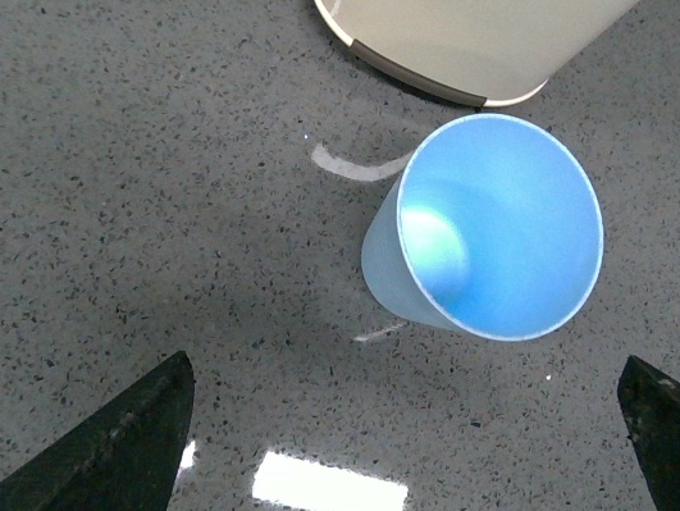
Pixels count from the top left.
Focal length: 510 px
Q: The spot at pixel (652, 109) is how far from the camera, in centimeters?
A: 30.4cm
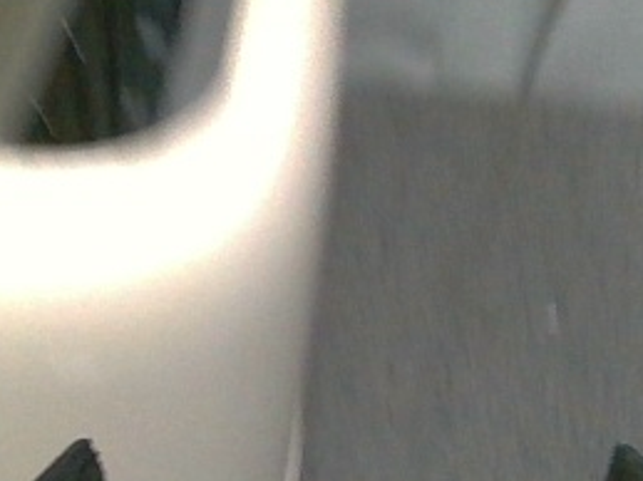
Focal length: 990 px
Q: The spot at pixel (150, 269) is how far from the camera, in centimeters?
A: 15.5cm
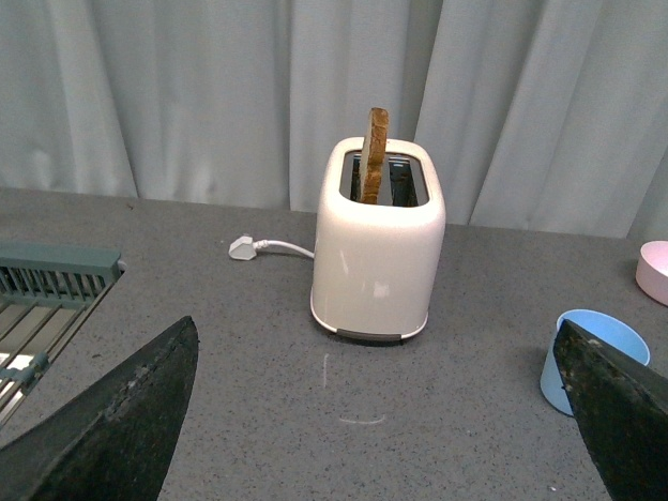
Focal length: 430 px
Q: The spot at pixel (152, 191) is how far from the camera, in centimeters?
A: 75.1cm
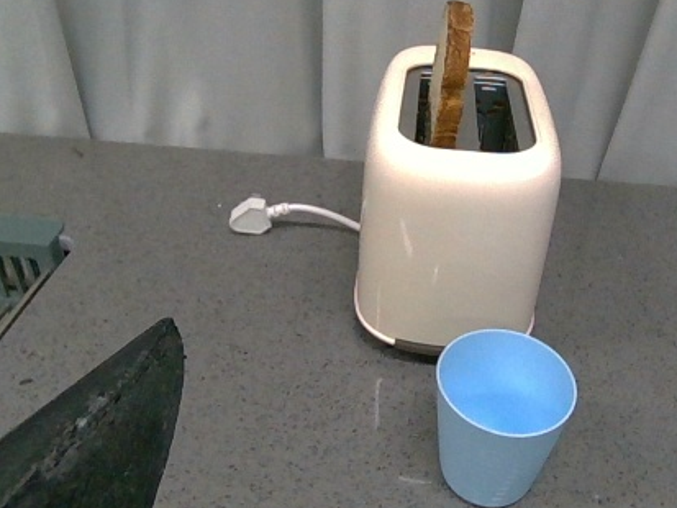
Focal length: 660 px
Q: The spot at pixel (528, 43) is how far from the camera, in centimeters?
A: 60.8cm
